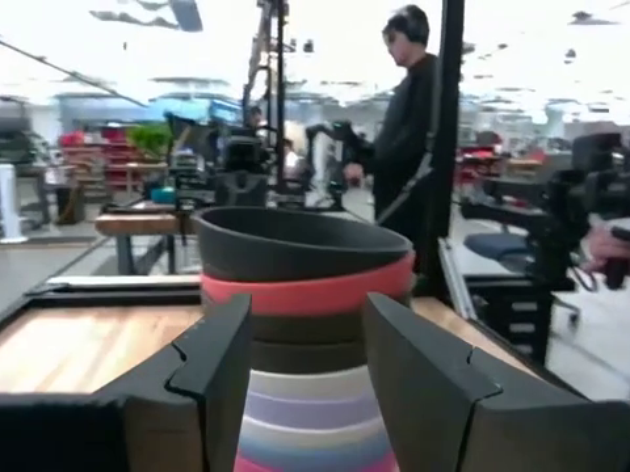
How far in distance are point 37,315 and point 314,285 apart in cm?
65.2

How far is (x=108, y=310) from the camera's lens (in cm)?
70.9

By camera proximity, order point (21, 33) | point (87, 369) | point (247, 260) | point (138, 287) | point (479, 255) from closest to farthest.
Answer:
point (247, 260) → point (87, 369) → point (138, 287) → point (479, 255) → point (21, 33)

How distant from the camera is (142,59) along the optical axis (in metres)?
5.212

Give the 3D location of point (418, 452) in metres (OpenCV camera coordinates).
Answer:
(0.018, 0.039, 0.077)

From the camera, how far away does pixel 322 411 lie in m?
0.254

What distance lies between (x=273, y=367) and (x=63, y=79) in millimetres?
6250

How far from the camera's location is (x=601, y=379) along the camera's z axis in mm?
2380

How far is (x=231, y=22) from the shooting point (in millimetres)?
5191

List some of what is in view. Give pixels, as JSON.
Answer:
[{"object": "person", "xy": [411, 119]}]

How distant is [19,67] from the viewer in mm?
5078

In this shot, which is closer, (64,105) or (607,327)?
(607,327)

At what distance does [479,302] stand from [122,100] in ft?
18.315

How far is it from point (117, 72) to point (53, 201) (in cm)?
187.8

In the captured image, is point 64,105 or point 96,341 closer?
point 96,341

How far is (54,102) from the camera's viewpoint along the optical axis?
5.230m

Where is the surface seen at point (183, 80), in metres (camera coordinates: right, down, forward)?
(-1.695, -1.992, 5.313)

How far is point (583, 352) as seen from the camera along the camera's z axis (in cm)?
270.3
